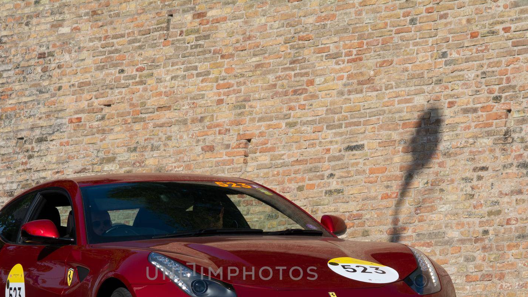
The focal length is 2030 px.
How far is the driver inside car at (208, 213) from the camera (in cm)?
1314.1
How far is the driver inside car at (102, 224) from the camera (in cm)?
1271.1
